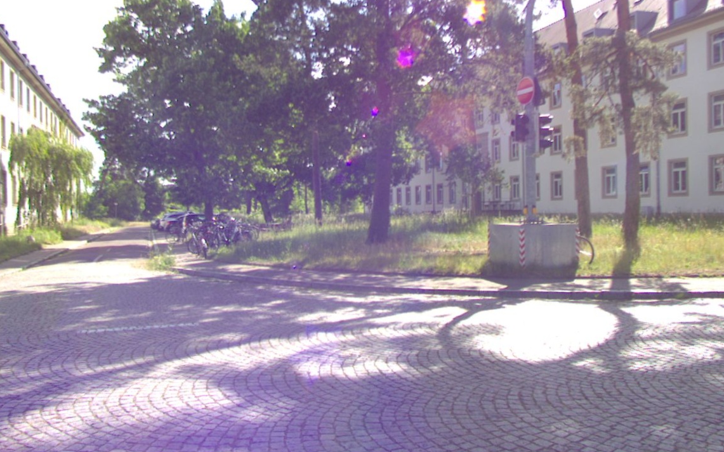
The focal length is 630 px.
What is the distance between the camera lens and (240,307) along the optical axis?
10.1 metres

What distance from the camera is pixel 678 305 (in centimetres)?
1011

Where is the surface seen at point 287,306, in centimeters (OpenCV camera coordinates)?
(-119, 124, 1001)

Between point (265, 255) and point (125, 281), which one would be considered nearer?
point (125, 281)

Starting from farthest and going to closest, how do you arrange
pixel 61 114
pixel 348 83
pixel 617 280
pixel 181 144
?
pixel 61 114 → pixel 181 144 → pixel 348 83 → pixel 617 280

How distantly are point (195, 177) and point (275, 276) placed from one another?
57.9 feet

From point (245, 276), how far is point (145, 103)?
1703cm

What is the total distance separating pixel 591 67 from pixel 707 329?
35.6 feet

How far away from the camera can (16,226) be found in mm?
38785

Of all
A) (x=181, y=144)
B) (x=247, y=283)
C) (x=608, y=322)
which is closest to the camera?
(x=608, y=322)

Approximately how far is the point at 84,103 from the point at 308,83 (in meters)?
16.3

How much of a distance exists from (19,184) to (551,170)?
38912mm

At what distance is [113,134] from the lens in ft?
95.7

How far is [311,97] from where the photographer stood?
50.5 ft

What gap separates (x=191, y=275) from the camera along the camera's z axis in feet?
52.8

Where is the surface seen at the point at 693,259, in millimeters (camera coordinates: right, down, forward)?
(7364, 715, 14808)

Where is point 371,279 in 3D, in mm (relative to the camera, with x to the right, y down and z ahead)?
(178, 1113, 13567)

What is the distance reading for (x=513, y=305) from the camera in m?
10.1

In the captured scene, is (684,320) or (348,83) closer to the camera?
(684,320)

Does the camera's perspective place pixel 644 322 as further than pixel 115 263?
No

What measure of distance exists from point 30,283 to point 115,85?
2176cm

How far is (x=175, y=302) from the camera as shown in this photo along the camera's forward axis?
34.9 feet

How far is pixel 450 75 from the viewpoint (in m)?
19.0
